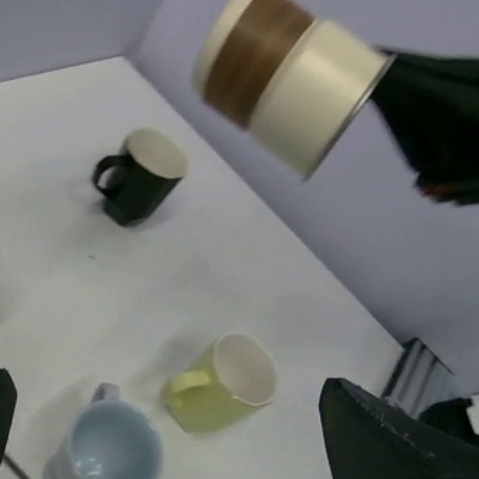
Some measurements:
To head to the light blue mug at (108, 461), should the pale yellow mug at (231, 381) move down or up in the image? Answer: down
Which side of the image should the light blue mug at (108, 461) move toward to become horizontally centred? Answer: right
Measured from the camera's view, what's the offset of the black cup at (149, 166) from the light blue mug at (108, 461) in left/right, up/down and forward/back? (Unit: m) Use signs: + is right and up and forward. Answer: [0.029, 0.313, 0.131]
To bring the pale yellow mug at (231, 381) to the light blue mug at (108, 461), should the robot move it toward the left or the right side of the image? Answer: left
If the gripper fingers can only open to 0.045 m, is the pale yellow mug at (231, 381) narrow enough to fit between them? Answer: no
